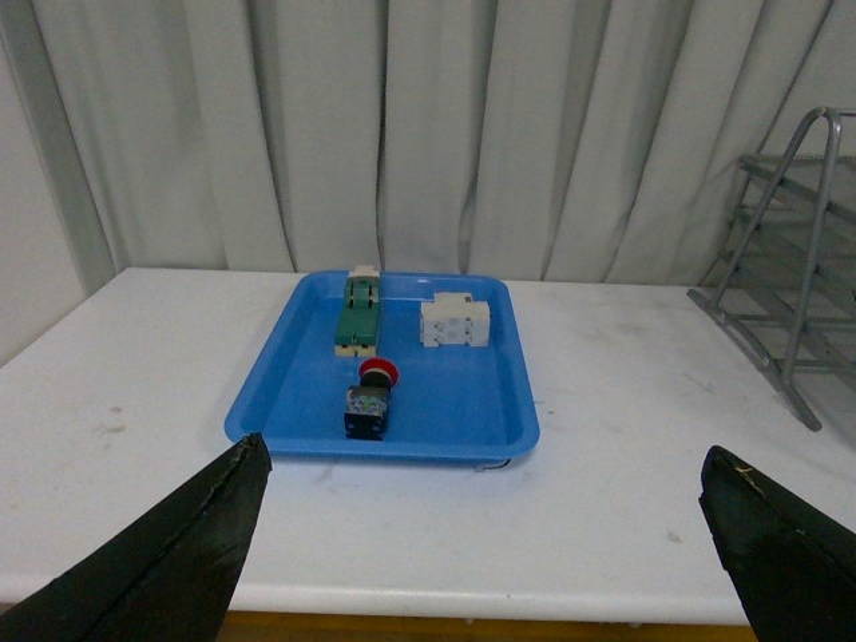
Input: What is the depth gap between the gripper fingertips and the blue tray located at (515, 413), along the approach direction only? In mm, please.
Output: Roughly 297 mm
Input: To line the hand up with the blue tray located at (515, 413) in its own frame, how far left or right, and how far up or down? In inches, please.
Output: 2.8 in to the right / 9.2 in down
